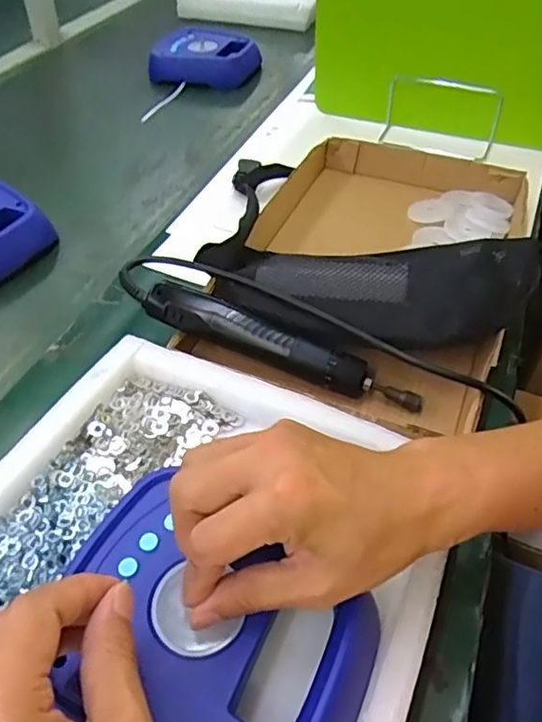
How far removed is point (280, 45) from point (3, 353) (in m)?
0.87

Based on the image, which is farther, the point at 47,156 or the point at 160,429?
the point at 47,156

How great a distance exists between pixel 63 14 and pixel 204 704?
62.80 inches

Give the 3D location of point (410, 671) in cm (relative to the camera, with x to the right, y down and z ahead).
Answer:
(7.7, 17.1, 31.6)

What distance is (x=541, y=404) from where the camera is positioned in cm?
102.8

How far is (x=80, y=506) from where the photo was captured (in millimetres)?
389

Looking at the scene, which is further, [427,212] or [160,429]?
[427,212]

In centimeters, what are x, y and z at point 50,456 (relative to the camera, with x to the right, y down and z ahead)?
(-15.9, 6.9, 41.0)

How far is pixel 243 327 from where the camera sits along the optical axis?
0.49 m

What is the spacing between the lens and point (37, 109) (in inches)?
42.29

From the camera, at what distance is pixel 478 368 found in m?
0.47

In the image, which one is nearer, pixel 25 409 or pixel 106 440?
pixel 106 440

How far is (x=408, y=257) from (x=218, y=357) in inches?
7.99

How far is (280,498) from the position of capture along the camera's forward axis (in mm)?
264

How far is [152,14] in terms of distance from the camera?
3.584 ft

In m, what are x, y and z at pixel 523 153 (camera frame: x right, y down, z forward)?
(0.330, -0.272, 0.749)

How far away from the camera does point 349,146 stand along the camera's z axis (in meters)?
0.71

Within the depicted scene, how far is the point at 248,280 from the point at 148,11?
85.1cm

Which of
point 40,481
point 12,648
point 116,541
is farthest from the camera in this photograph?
point 40,481

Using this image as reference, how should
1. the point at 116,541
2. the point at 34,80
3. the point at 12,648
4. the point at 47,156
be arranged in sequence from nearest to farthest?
the point at 12,648, the point at 116,541, the point at 34,80, the point at 47,156

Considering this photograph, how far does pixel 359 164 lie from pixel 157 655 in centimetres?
60.7

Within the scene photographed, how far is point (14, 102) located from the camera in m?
1.06

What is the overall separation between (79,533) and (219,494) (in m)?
0.14
